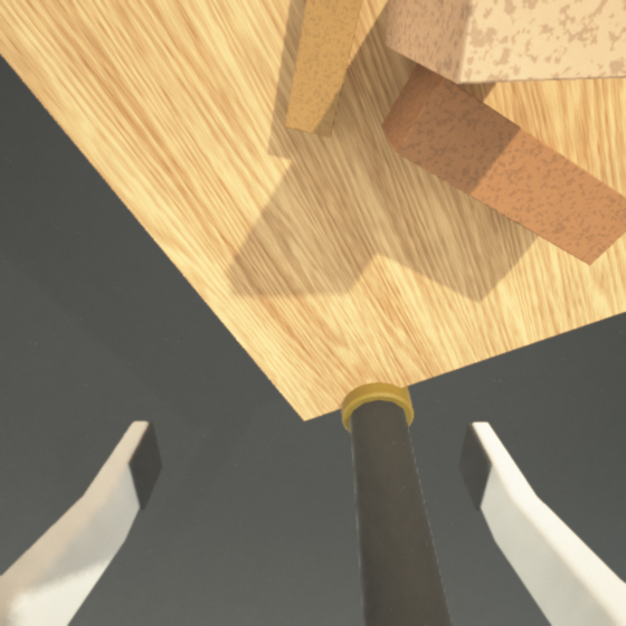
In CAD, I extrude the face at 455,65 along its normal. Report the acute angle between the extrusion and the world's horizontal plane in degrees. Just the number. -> 1
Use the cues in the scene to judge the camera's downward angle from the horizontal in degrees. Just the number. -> 54
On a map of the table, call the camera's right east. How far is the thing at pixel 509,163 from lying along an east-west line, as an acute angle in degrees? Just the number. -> 28
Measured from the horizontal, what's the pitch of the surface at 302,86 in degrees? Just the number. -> 0
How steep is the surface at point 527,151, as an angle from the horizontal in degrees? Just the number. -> 0
